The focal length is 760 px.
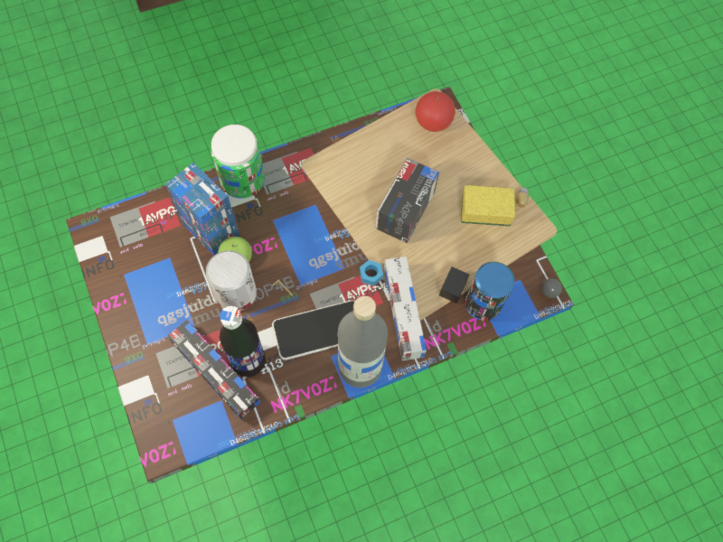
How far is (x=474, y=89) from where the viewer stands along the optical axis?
2614mm

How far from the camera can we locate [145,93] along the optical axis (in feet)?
8.455

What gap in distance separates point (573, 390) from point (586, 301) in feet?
0.944

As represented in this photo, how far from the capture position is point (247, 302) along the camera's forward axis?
1.334 m

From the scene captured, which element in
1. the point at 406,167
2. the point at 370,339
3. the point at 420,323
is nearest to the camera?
the point at 370,339

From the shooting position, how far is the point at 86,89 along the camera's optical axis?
257.7 centimetres

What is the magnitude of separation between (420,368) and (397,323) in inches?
3.50

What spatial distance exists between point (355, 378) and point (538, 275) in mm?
402

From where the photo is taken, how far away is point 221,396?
1.260 meters

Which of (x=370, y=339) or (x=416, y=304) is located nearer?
(x=370, y=339)

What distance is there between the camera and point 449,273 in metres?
1.357

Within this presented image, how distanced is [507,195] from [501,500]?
1025mm

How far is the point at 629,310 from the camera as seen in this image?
2308mm

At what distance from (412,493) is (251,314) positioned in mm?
961

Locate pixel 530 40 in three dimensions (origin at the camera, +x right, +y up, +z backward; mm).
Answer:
(600, 823, -2703)

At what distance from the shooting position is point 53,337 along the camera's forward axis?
7.327 feet

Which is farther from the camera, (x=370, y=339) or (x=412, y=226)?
(x=412, y=226)

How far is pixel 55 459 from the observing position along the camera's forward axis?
2096 millimetres

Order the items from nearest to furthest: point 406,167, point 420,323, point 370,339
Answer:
point 370,339 → point 420,323 → point 406,167

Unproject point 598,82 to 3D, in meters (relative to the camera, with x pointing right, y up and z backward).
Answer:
(0.825, 0.655, -2.638)

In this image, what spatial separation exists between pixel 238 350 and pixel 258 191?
385mm

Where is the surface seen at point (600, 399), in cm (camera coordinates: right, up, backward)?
(69.2, -37.3, -219.7)
